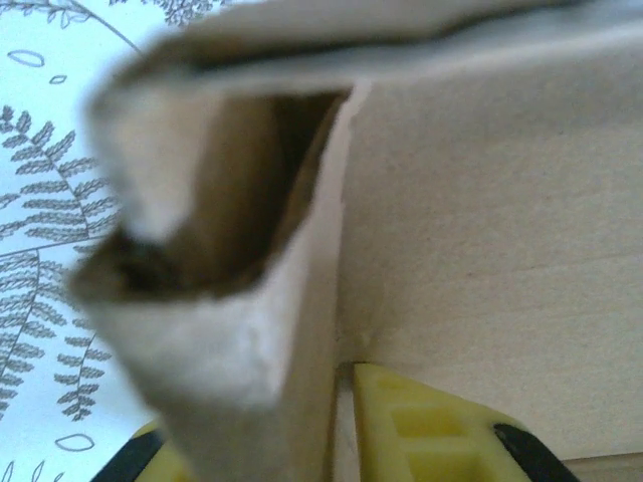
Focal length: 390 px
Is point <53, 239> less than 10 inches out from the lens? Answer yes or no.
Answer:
yes
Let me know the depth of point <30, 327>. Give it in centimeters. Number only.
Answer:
11
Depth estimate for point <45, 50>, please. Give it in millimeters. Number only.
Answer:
113
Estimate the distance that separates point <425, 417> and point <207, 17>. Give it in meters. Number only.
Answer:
0.13
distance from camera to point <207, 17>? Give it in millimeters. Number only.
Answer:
128
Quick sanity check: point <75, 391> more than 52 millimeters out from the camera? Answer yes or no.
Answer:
yes
